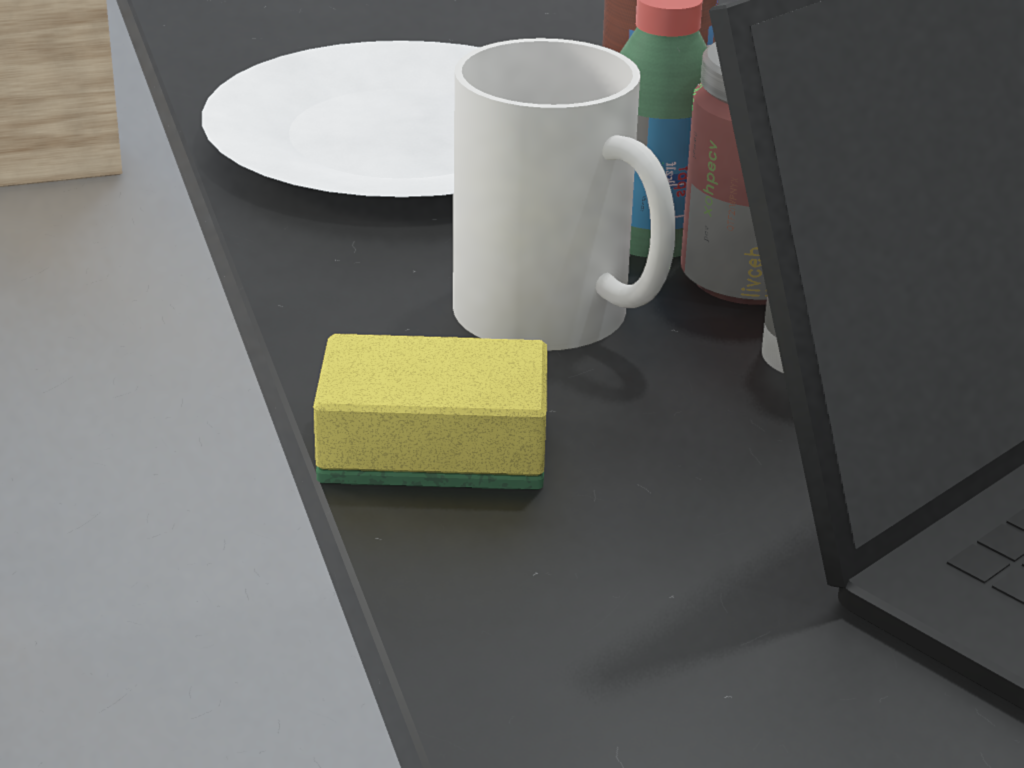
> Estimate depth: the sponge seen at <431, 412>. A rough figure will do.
28 inches.
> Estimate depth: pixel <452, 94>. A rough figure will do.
42 inches.
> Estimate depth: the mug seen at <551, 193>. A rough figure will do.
31 inches.
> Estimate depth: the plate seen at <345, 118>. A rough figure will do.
41 inches.
